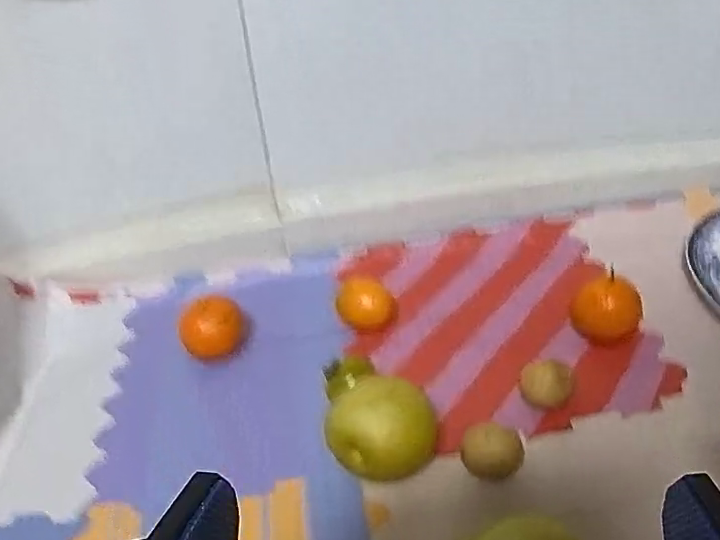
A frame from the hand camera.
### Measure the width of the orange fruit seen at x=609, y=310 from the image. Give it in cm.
4.1cm wide.

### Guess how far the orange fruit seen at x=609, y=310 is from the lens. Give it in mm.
Looks like 328mm.

